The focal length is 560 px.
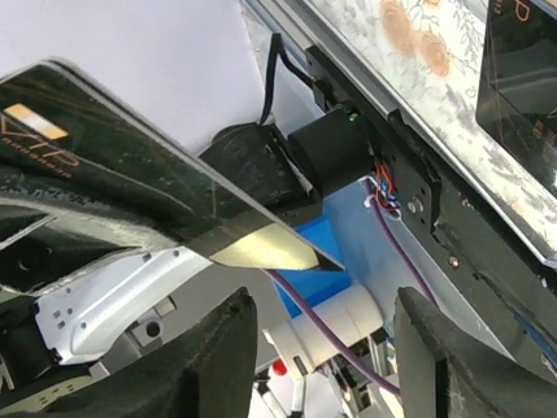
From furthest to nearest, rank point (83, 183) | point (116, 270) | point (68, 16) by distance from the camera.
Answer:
point (68, 16) → point (116, 270) → point (83, 183)

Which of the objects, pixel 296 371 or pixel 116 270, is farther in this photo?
pixel 296 371

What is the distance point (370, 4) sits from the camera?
0.372 metres

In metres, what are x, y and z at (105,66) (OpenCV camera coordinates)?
(-0.201, -0.167, 0.684)

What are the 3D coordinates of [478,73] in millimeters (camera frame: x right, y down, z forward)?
(107, -73, 293)

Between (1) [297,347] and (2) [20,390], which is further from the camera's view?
(1) [297,347]

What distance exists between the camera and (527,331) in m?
0.377

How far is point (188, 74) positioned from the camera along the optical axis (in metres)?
0.746

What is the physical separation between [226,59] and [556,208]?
556 millimetres

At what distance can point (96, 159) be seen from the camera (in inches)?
5.49

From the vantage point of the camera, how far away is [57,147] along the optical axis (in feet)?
0.454

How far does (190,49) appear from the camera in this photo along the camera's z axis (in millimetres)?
720

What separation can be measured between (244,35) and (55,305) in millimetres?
415

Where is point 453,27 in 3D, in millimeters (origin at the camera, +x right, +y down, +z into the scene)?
(94, -97, 294)

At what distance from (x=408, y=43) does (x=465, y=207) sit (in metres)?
0.118

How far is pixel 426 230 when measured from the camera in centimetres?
45.9

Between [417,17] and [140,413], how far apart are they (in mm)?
307

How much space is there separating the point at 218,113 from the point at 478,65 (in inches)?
22.01

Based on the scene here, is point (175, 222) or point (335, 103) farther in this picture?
point (335, 103)

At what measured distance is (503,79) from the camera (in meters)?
0.200

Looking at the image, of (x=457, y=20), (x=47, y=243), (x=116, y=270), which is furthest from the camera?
(x=116, y=270)

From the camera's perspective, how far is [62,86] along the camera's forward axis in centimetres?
12.4

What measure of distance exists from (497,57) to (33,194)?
6.20 inches
